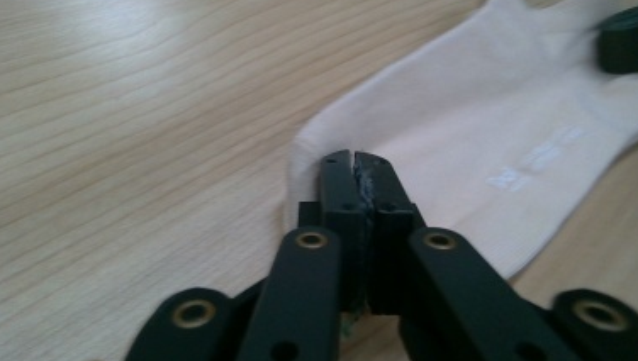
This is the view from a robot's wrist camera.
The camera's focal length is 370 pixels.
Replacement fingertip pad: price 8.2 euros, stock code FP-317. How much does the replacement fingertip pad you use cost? The replacement fingertip pad costs 8.2 euros.
In terms of distance from the camera, by what margin does point (284, 11) exceed point (211, 265) (centimetres)? Tell me briefly. 6.3 cm farther.
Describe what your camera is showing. Your black gripper is over the end of a pale, pinkish-white piece of fabric lying on a light surface with a wood-grain pattern, with part of another dark object at the upper right.
In this image, is point (550, 146) over 30 cm away from the camera? No.
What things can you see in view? I can see my black gripper jaws, a pale piece of fabric with faint white markings, a wood-grain surface and part of a dark object at the upper right.
please estimate depth for the point at (481, 127)
I need it in centimetres. Answer in a sentence. Its depth is about 13.7 cm.
Point (330, 17) is further than point (182, 299) by how much (centimetres)? Tell me briefly. 10.5 cm farther.
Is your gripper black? Yes, your gripper is black.
